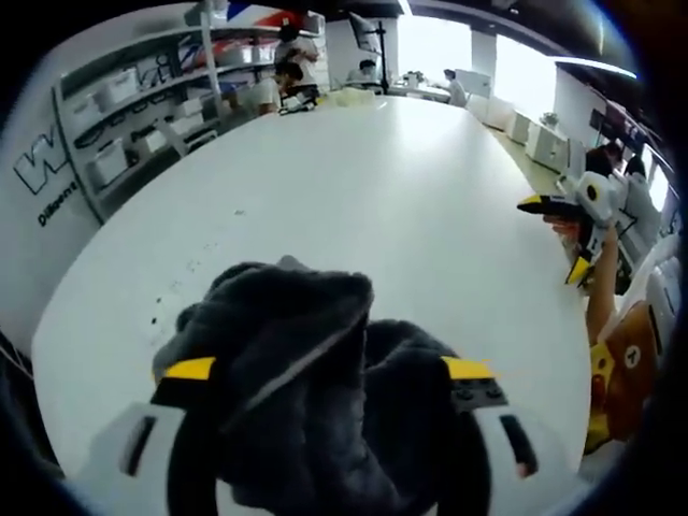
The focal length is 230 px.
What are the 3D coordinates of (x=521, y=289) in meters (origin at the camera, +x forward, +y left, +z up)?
(0.228, -0.251, -0.046)

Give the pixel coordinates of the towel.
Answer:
[312,366]

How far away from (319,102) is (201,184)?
0.811m

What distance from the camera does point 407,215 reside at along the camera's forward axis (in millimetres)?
338

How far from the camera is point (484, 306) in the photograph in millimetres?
221

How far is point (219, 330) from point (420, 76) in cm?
447.3

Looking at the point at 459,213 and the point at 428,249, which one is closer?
the point at 428,249

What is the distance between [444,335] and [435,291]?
0.183ft

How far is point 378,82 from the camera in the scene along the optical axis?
1.517 meters

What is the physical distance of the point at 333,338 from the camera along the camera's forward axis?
11.3 cm

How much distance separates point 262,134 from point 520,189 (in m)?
0.843

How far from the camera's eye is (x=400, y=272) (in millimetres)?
265

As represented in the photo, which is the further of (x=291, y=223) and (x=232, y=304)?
(x=291, y=223)

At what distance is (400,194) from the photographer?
0.381 meters

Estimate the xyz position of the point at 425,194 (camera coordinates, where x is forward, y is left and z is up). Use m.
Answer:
(0.378, -0.160, 0.113)

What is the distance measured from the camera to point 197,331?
106mm

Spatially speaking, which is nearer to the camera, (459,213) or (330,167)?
(459,213)

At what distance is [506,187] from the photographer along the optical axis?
406mm
